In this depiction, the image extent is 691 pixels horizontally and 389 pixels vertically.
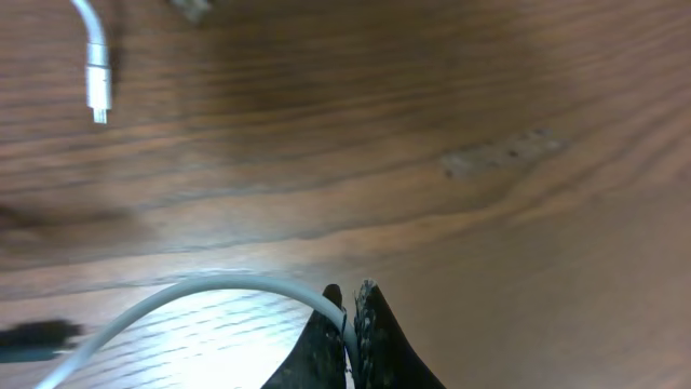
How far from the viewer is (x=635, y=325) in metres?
0.259

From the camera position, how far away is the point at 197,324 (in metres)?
0.173

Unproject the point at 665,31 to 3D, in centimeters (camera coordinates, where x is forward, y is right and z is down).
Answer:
(23.2, 21.5, -10.7)

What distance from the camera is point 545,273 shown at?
0.230 m

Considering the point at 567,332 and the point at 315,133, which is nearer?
the point at 315,133

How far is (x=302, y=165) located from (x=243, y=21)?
7.3 centimetres

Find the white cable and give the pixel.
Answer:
[195, 287]

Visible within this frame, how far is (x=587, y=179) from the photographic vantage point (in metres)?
0.229

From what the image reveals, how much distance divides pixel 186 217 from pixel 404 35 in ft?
0.473

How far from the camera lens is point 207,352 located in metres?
0.177

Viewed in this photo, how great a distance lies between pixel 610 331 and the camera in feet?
0.829

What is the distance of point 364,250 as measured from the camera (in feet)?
0.632

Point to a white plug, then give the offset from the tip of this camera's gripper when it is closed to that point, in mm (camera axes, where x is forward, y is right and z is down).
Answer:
(97, 80), offset (55, -105, -83)

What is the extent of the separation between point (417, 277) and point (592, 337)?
15.3 cm

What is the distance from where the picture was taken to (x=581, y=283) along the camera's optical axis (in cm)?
23.9

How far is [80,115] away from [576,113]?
10.68 inches

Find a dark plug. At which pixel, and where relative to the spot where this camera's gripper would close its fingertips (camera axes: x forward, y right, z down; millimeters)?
[31,337], offset (60, -138, 30)

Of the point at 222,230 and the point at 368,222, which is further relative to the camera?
the point at 368,222

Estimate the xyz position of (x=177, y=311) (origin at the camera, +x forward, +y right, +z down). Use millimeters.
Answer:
(170, -80, 58)

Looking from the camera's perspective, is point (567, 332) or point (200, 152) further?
point (567, 332)
